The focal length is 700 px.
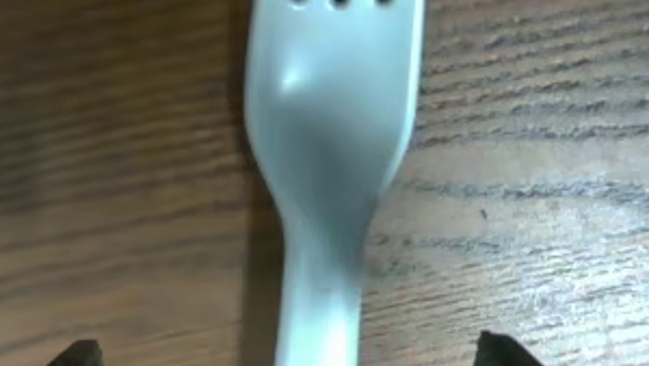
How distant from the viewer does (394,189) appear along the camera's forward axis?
117mm

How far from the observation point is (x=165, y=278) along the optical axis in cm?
12.0

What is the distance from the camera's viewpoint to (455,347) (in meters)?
0.131

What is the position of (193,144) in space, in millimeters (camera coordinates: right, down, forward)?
(-21, -6, 111)

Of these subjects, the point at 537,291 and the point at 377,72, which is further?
the point at 537,291

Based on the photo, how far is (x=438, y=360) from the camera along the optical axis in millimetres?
132

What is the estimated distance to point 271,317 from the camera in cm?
12.5

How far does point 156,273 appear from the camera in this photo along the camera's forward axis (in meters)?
0.120

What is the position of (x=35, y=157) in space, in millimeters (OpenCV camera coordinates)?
(-46, -4, 109)

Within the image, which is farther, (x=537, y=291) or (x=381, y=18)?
(x=537, y=291)

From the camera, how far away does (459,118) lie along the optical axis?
0.113 m

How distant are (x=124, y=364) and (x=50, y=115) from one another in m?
0.048

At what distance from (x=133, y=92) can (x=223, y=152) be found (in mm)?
17

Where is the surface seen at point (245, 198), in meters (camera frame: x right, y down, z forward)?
(-0.013, 0.002, 0.116)

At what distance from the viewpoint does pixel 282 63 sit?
104mm

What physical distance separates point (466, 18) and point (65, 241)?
7.4 cm

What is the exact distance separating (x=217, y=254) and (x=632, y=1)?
7.7cm

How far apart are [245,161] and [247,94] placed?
0.012m

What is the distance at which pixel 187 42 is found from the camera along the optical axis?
4.11 inches
